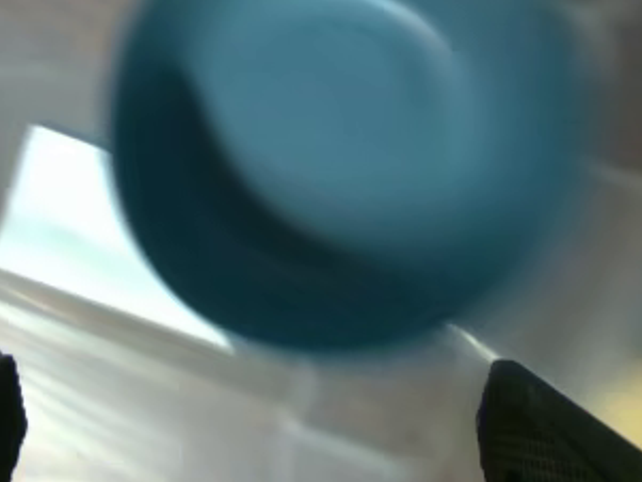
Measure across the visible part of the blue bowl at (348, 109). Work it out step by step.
Physical span ≈ 17.2 cm
Opposite edges: (129, 221), (555, 8)
Apparent span = √((555 − 129)² + (221 − 8)²) = 476 px
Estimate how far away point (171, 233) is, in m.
0.279
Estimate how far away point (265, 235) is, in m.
0.301
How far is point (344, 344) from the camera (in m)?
0.264
